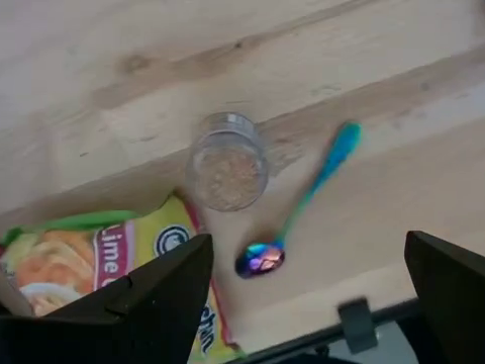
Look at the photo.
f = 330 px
range to the yellow noodle packet at x=102, y=268 from gripper tips - 14cm
range to the small spoon at x=330, y=164 from gripper tips - 11cm
